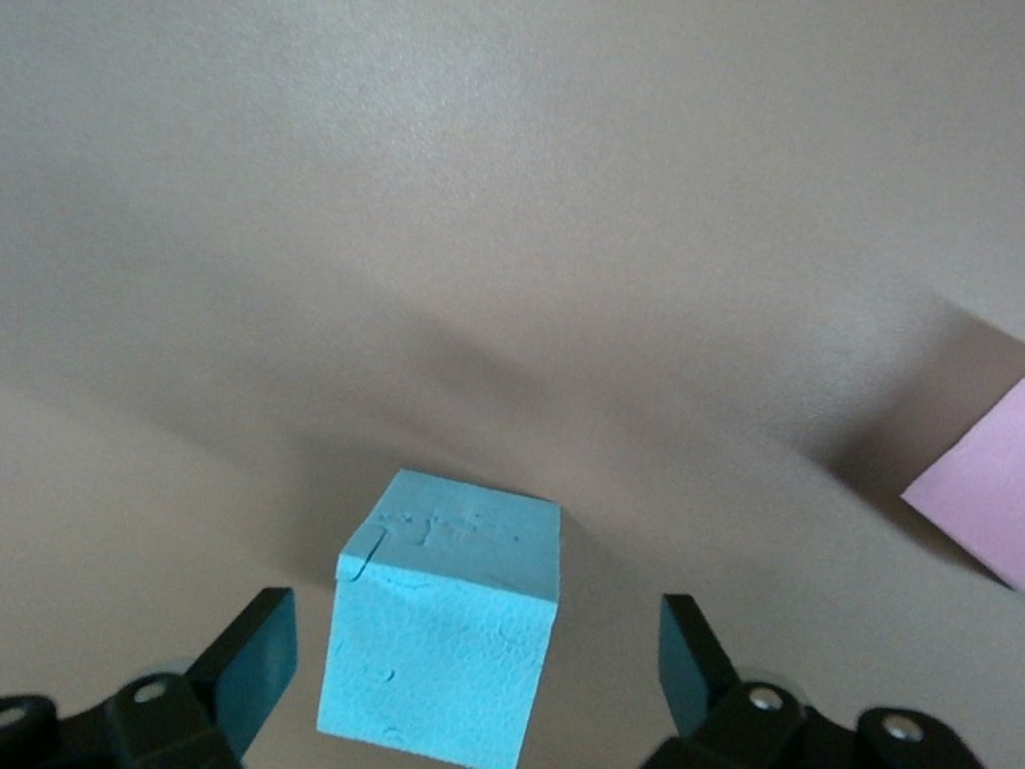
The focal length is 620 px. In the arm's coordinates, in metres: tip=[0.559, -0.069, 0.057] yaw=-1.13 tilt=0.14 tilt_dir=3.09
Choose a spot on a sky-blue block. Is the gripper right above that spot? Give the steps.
Sky-blue block: pixel (447, 644)
Spot straight below the gripper: (479, 624)
Gap right in the picture ≈ -0.009 m
Gap up in the picture ≈ -0.007 m
Picture right, in the arm's axes = (cos(yaw), sin(yaw)) = (cos(-1.13), sin(-1.13)) = (0.427, -0.904)
Picture up, in the arm's axes = (-sin(yaw), cos(yaw)) = (0.904, 0.427)
Move = gap right × picture right + gap up × picture up = -0.009 × (0.427, -0.904) + (-0.007) × (0.904, 0.427) = (-0.010, 0.005) m
Goal = tip + move = (0.559, -0.069) + (-0.010, 0.005) = (0.549, -0.064) m
Distance to move = √((-0.010)² + 0.005²) = 0.011 m
Lined up (within 0.02 m)? 0.011 < 0.02, so yes
